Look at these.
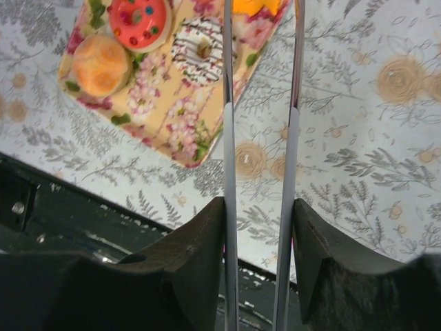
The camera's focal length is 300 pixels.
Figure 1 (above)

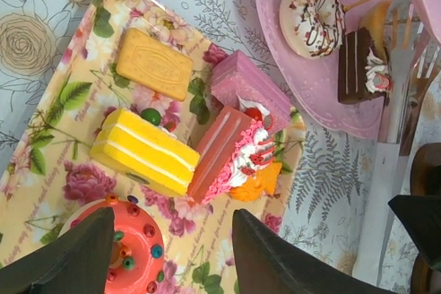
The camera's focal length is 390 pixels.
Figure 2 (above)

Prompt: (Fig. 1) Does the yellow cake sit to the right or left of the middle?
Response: left

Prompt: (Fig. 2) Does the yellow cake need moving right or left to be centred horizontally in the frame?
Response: right

